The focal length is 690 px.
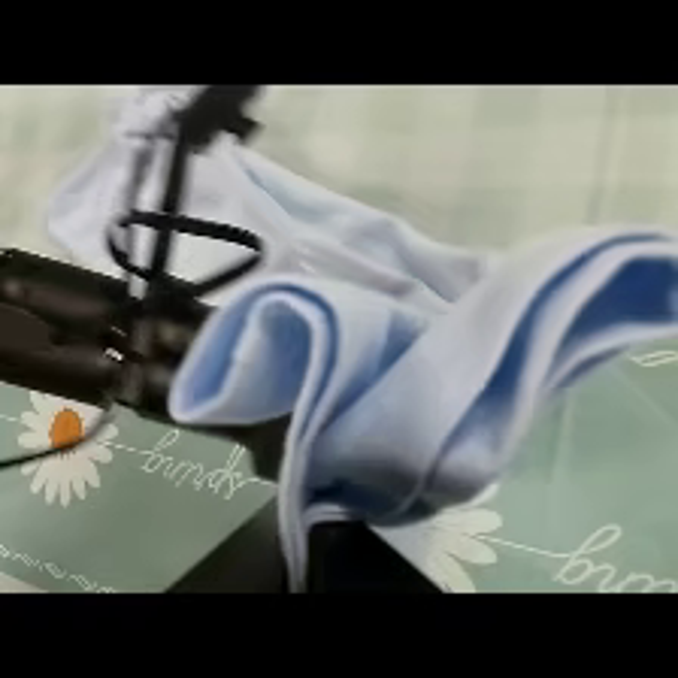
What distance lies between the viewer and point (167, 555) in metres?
0.528

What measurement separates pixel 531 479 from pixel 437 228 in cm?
16.8

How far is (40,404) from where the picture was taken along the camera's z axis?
627 mm

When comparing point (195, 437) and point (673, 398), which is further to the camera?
point (195, 437)

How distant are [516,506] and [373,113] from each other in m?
0.280

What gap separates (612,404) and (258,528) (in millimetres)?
287

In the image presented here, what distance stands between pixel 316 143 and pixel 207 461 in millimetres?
247

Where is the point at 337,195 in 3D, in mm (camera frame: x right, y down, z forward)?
(30, -126, 480)

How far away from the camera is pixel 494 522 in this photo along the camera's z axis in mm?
406

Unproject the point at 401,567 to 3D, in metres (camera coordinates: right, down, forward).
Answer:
(0.022, 0.039, 0.142)

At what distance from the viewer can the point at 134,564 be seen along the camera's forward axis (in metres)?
0.544

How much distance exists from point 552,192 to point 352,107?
0.520 feet

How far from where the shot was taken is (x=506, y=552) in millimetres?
400

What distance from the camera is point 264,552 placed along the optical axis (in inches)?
5.86

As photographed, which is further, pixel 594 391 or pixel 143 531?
pixel 143 531

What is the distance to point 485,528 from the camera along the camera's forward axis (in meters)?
0.408

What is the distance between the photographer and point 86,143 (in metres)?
0.640

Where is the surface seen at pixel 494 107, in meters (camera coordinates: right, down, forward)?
(0.126, -0.169, 0.436)

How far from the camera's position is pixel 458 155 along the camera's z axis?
1.463 ft

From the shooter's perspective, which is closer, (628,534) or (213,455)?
(628,534)

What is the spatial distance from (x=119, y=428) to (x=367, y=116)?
1.017ft
